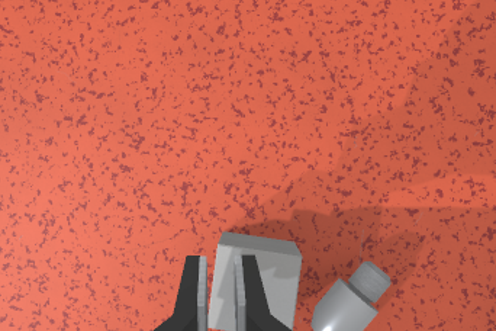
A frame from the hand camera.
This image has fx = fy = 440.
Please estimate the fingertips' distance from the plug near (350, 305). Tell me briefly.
0.059 meters, roughly.
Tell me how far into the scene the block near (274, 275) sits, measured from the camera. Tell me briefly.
Looks like 0.163 meters.
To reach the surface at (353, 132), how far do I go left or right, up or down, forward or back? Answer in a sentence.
It's 0.059 meters right, 0.034 meters up and 0.061 meters forward.
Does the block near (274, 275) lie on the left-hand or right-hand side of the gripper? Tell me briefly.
Right.
